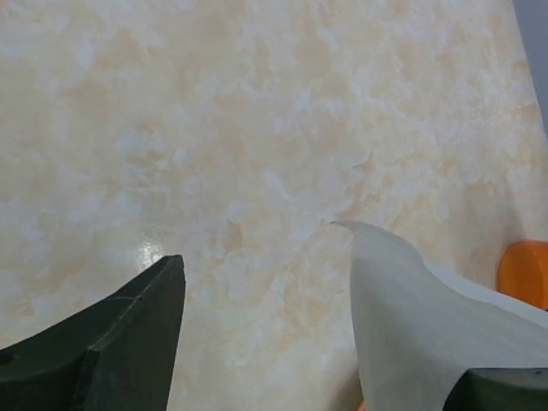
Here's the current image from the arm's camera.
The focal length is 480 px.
1. Is the separation between the point at (112, 172) and the camera under 380 mm? Return a boolean.
true
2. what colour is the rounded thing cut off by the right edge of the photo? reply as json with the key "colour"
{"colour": "orange"}
3. Looking at this photo, what's the depth of the spot at (416, 333)?
about 89 mm
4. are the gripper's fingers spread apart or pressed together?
they're spread apart, with a wide gap between them.
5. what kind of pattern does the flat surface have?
a mottled, marble-like pattern
6. What depth would a depth sensor at the camera report for the point at (133, 243)?
about 292 mm
